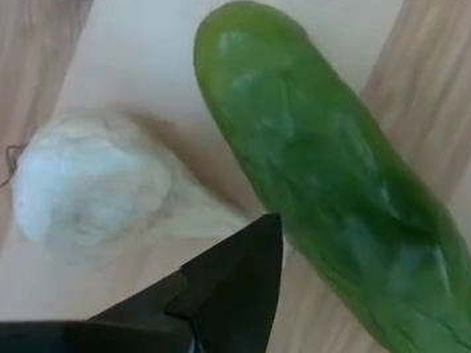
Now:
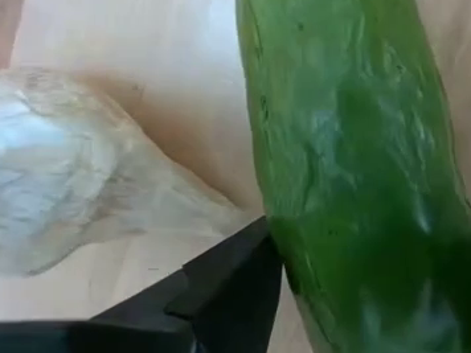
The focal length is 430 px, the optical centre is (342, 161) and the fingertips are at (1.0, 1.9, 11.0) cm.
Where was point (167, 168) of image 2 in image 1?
[197, 187]
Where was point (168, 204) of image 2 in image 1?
[200, 214]
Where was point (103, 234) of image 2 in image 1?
[151, 238]
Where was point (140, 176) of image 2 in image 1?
[182, 193]
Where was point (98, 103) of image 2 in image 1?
[150, 139]
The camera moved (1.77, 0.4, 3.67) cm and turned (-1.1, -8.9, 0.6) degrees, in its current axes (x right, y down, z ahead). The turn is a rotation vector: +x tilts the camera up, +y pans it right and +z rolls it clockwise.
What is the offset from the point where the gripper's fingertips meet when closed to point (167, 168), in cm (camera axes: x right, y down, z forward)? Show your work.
Match in image 1: (197, 187)
Lens distortion: small
With the camera's turn undone = (197, 187) rotated by (1.1, 8.9, -0.6) degrees = (269, 179)
Shift in x = 269 − 167 = 102 px
Pixels from centre = 269 − 342 = -73 px
Depth = (focal length × move right − pixels from centre × move ahead) ÷ shift = (430 × 1.77 − (-73) × 3.67) ÷ 102 = (761.1 − (-267.91)) ÷ 102 = 1029.01 ÷ 102 = 10.1 cm
Right of the camera = (x − centre x) × depth ÷ focal length = (167 − 342) × 10.1 ÷ 430 = -4.1 cm
Down from the camera = (y − centre y) × depth ÷ focal length = (168 − 161) × 10.1 ÷ 430 = 0.2 cm
From the fingertips = (right, down, depth) − fingertips = (-4.1, 0.2, 10.1) − (1.0, 1.9, 11.0) = (-5.1, -1.7, -0.9) cm
Between the fingers? no
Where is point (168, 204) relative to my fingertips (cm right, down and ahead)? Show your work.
Match in image 1: (200, 214)
Lens distortion: small
With the camera's turn undone = (200, 214) rotated by (1.1, 8.9, -0.6) degrees = (272, 205)
Shift in x = 272 − 168 = 104 px
Pixels from centre = 272 − 342 = -70 px
Depth = (focal length × move right − pixels from centre × move ahead) ÷ shift = (430 × 1.77 − (-70) × 3.67) ÷ 104 = (761.1 − (-256.9)) ÷ 104 = 1018 ÷ 104 = 9.8 cm
Right of the camera = (x − centre x) × depth ÷ focal length = (168 − 342) × 9.8 ÷ 430 = -4.0 cm
Down from the camera = (y − centre y) × depth ÷ focal length = (204 − 161) × 9.8 ÷ 430 = 1.0 cm
From the fingertips = (right, down, depth) − fingertips = (-4.0, 1.0, 9.8) − (1.0, 1.9, 11.0) = (-5.0, -0.9, -1.2) cm
Between the fingers? maybe
